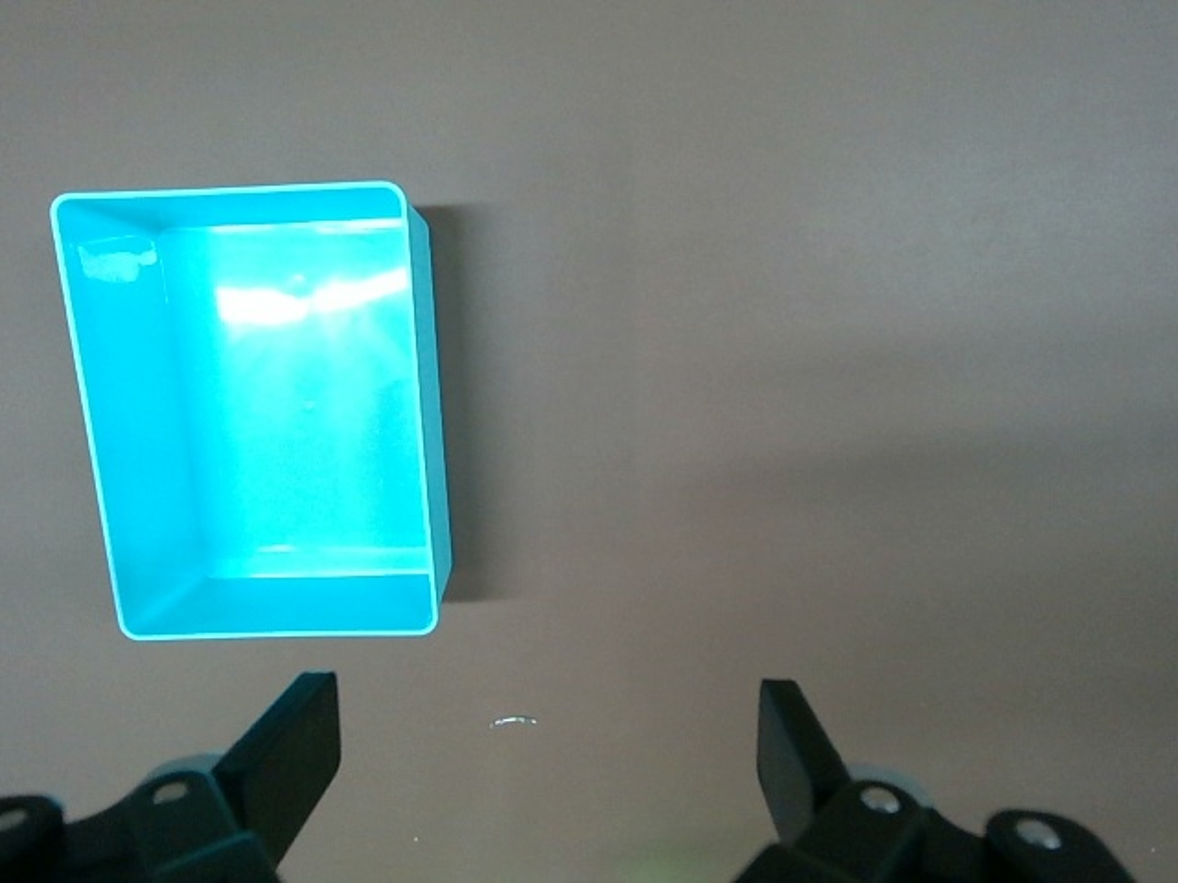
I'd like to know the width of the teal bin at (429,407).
25.8 centimeters
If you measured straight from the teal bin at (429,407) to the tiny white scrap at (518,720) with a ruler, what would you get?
30.3 centimeters
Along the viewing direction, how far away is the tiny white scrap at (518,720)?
65.3 centimeters
